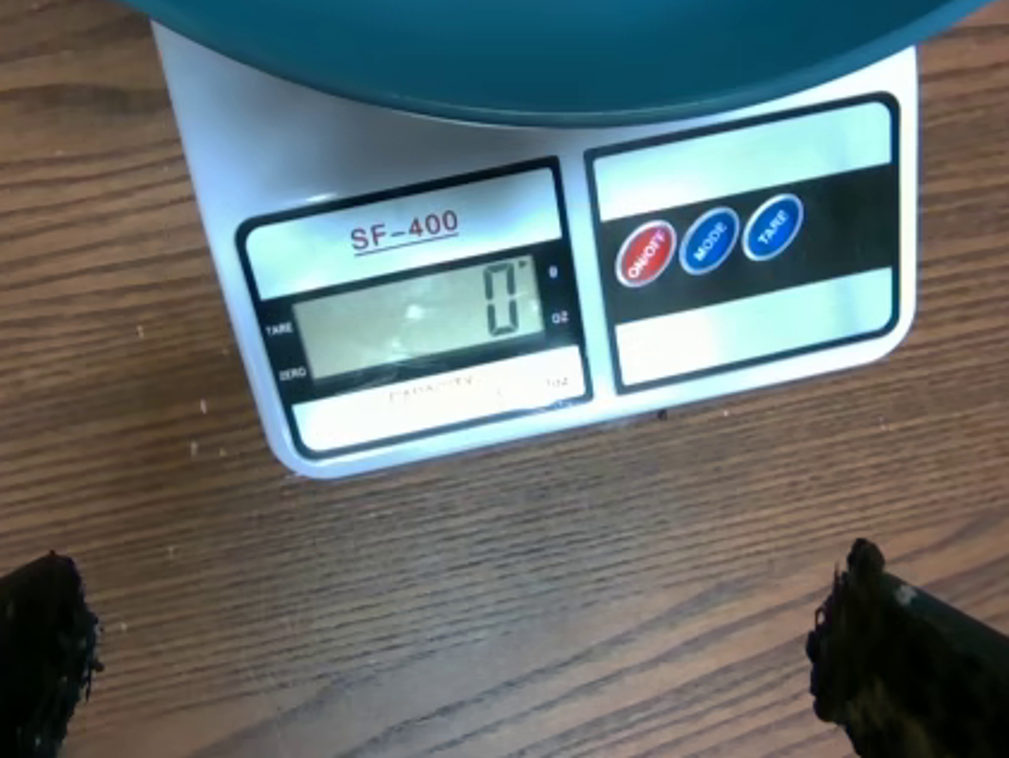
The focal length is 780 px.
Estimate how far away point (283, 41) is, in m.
0.082
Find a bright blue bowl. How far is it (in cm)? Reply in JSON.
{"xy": [560, 13], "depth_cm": 12.2}
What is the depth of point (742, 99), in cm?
8.0
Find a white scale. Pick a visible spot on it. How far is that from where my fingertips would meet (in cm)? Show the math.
Where the fingertips would meet: at (463, 603), depth ≈ 9.5 cm
White scale: at (503, 283), depth ≈ 16.8 cm
Ahead = object depth − fingertip depth = 16.8 − 9.5 = 7.3 cm
Right of the fingertips ≈ 0.8 cm
Down from the fingertips ≈ -4.4 cm
Total distance = √(ahead² + right² + down²) = √(7.3² + 0.8² + (-4.4)²) = 8.6 cm
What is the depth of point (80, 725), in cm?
20.1
